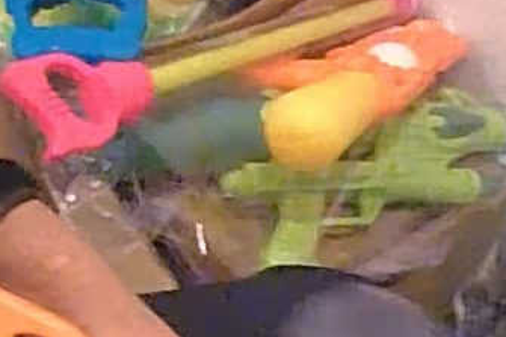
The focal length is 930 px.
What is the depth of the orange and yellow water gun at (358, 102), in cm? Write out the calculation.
Endpoints: (261, 113), (466, 52)
Real size ≈ 20.9 cm
Apparent size = sqrt((466 - 261)^2 + (113 - 52)^2) = 214 px
Distance = focal length * real size / apparent size = 930 * 20.9 / 214 = 90.8 cm
